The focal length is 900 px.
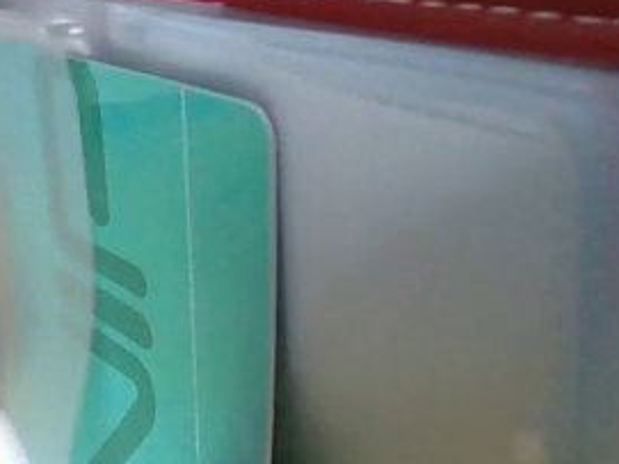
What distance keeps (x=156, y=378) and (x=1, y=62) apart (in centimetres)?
4.4

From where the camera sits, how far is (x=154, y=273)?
0.098m

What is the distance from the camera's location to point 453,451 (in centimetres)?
7.7

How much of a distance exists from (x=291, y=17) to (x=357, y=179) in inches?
0.63

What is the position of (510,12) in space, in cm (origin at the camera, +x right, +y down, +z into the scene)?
(1.5, -1.6, 6.7)

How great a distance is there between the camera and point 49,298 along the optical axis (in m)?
0.116

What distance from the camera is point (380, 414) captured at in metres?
0.082

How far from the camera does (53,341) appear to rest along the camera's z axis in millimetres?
118

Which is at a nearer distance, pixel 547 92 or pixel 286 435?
pixel 547 92

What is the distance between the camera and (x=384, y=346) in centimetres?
8.0

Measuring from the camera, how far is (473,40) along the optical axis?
6.8 cm

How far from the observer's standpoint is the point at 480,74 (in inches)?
2.68

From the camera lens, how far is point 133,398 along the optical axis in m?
0.107

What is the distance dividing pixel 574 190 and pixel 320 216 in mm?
24

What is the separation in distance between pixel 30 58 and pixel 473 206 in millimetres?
61

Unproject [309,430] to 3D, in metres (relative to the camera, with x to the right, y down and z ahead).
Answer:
(0.000, 0.020, 0.088)

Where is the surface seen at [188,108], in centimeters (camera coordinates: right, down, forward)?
(-1.2, -1.2, 8.8)

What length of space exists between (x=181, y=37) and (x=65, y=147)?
0.98 inches

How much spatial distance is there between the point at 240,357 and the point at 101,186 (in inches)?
1.04

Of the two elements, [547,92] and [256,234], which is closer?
[547,92]
